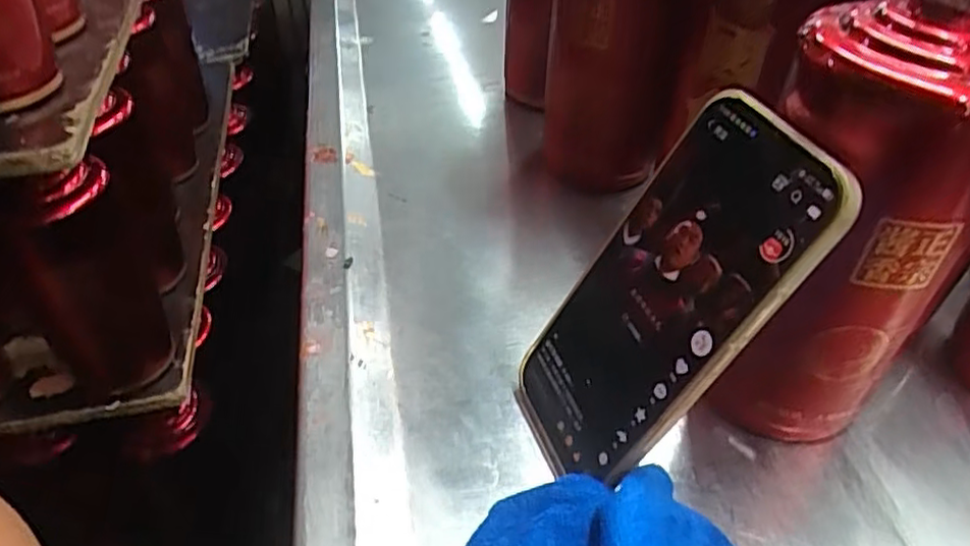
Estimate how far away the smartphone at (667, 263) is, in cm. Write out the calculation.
Opposite edges: (807, 138), (549, 468)
Physical size across the line of sight ~ 16.4 cm
Apparent size = sqrt((807 - 549)**2 + (468 - 138)**2) = 419 px
Focal length ~ 710 px
Depth = focal length * physical size / apparent size = 710 * 16.4 / 419 = 27.8 cm
